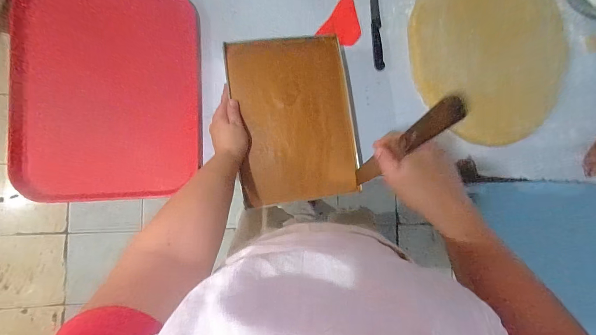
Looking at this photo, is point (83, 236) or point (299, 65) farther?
point (83, 236)

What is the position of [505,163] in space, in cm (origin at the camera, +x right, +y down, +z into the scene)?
(53.3, -1.1, 71.2)

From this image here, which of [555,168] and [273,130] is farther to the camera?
[555,168]

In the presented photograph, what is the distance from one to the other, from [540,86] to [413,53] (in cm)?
35.7

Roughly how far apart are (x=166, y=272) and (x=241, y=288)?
6.06 inches

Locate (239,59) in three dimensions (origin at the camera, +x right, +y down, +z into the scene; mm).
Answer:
(-115, -213, 549)

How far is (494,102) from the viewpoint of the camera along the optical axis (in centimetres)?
69.3

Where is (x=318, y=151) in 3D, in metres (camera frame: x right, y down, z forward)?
(0.042, -0.033, 0.559)

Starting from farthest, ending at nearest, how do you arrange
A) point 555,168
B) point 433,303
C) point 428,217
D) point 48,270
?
point 48,270 → point 555,168 → point 428,217 → point 433,303

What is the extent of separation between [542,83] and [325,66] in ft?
1.964

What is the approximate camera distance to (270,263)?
0.215 metres

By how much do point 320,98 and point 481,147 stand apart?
45.1 cm

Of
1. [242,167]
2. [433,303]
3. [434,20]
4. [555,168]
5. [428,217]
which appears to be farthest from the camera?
[555,168]

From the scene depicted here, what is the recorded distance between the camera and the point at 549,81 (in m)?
0.726

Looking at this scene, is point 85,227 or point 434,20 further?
point 85,227

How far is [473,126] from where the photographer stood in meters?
0.695

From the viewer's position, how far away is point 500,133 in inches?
27.53

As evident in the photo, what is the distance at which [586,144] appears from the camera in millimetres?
765

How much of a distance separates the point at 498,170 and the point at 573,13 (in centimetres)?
49.7

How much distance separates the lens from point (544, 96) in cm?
72.3

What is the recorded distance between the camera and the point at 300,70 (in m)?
0.556

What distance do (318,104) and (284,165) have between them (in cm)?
14.1

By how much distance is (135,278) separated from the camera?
0.273 m
